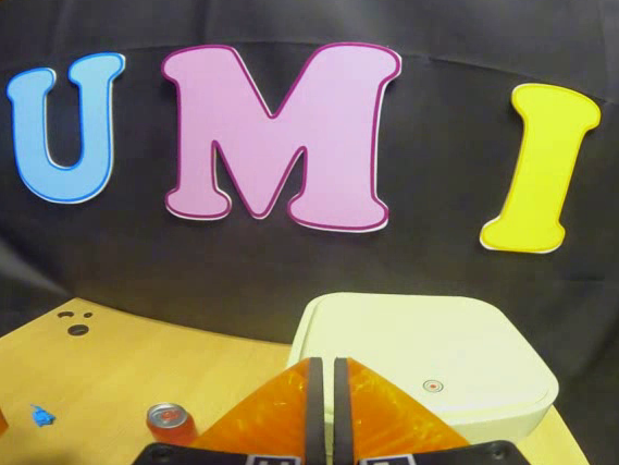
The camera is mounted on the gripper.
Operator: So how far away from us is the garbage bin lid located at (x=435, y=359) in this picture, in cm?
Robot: 24.7 centimeters
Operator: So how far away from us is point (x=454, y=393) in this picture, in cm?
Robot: 20.2 centimeters
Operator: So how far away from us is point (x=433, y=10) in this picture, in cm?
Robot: 37.2 centimeters
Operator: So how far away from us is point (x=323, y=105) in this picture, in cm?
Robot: 45.1 centimeters
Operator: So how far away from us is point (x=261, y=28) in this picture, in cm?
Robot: 41.4 centimeters
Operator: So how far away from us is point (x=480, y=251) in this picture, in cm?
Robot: 51.4 centimeters
